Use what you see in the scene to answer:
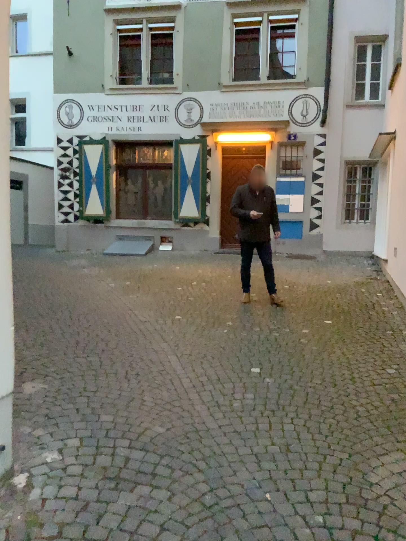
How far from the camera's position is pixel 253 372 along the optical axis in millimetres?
3457

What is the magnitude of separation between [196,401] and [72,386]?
32.7 inches

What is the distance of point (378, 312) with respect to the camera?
16.1ft

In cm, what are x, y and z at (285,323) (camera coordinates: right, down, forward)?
(87, 61, 467)

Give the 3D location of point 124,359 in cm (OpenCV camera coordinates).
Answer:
(-62, 76, 359)

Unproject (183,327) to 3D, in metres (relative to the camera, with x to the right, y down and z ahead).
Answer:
(-0.18, 0.64, 4.53)

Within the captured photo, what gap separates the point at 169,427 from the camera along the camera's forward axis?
2590 mm

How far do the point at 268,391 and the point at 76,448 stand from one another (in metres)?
1.40

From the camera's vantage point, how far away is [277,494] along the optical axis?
204 cm

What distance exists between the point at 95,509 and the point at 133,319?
2914 millimetres

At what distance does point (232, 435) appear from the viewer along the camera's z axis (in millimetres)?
2545

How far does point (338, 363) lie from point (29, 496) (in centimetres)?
249

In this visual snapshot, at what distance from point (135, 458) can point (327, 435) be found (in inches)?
42.8

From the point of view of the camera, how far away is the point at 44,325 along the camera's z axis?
4211mm

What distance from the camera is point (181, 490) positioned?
6.61ft

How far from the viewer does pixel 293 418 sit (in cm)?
274

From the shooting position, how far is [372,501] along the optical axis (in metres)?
2.01
